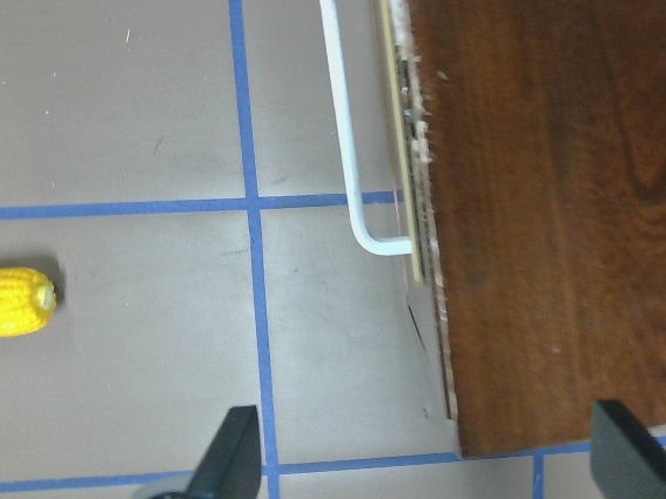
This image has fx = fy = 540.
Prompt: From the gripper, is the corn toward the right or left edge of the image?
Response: left

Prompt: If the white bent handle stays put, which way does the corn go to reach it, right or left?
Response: right

